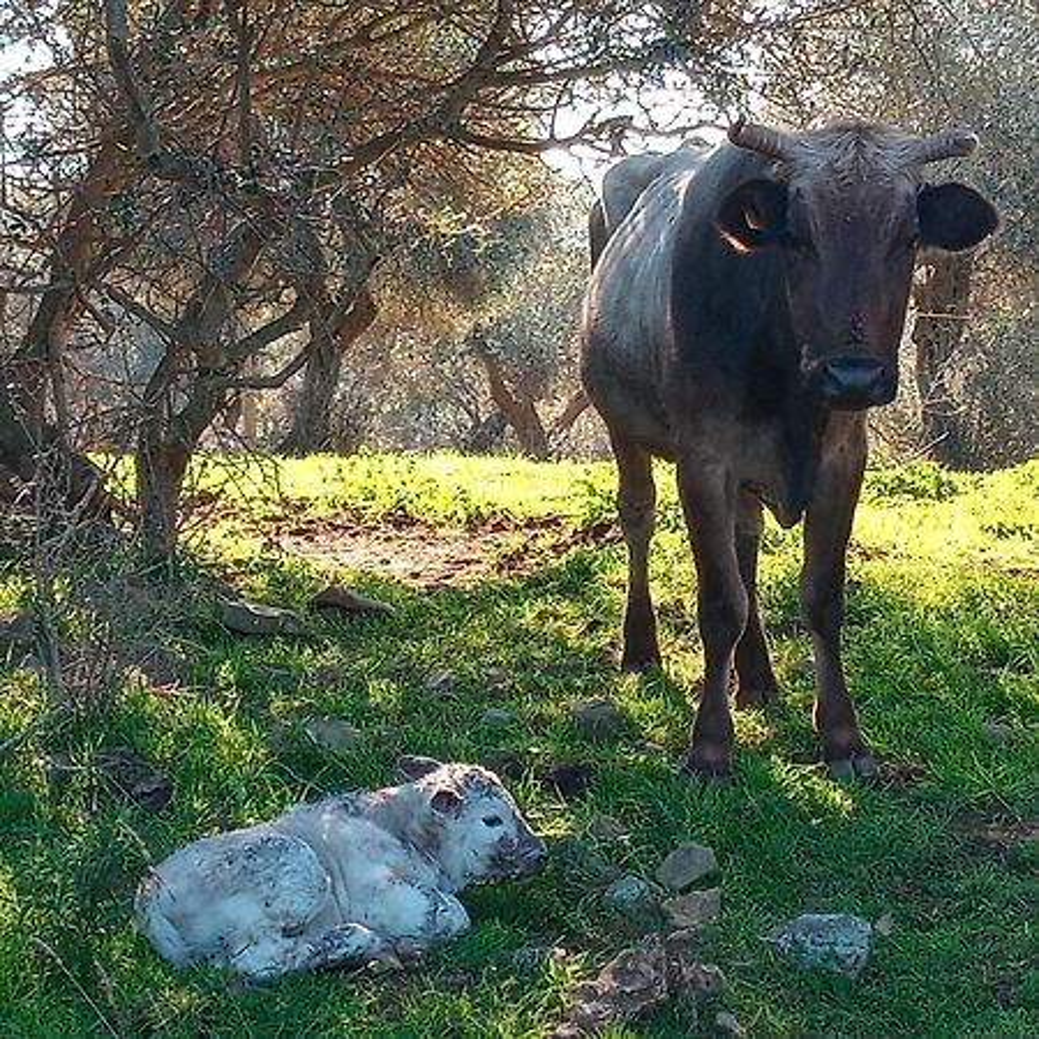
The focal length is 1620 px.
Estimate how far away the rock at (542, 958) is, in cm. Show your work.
Opposite edges: (512, 960), (565, 950)
True size ≈ 14.9 cm
Apparent size = √((565 − 512)² + (960 − 950)²) = 54 px
Depth = focal length × true size ÷ apparent size = 1620 × 14.9 ÷ 54 = 447.0 cm
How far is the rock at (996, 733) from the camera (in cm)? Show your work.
Opposite edges: (982, 731), (1015, 733)
True size ≈ 13.0 cm
Apparent size = √((1015 − 982)² + (733 − 731)²) = 33 px
Depth = focal length × true size ÷ apparent size = 1620 × 13.0 ÷ 33 = 638.2 cm
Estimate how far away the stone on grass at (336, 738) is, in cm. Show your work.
Opposite edges: (305, 727), (361, 742)
True size ≈ 21.5 cm
Apparent size = √((361 − 305)² + (742 − 727)²) = 58 px
Depth = focal length × true size ÷ apparent size = 1620 × 21.5 ÷ 58 = 600.5 cm
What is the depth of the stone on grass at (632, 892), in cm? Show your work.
Opposite edges: (603, 895), (655, 895)
True size ≈ 15.4 cm
Apparent size = 655 − 603 = 52 px
Depth = focal length × true size ÷ apparent size = 1620 × 15.4 ÷ 52 = 479.8 cm
